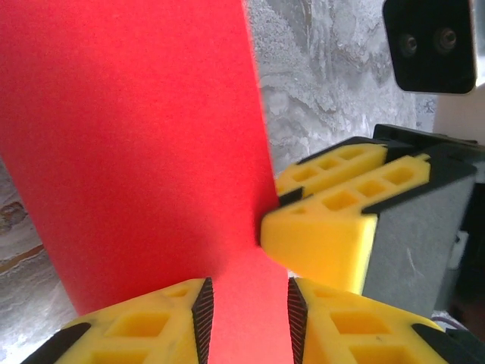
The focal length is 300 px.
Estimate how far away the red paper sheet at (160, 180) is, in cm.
8.8
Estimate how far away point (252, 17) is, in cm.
17.9
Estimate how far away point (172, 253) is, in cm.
9.6
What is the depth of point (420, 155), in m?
0.111
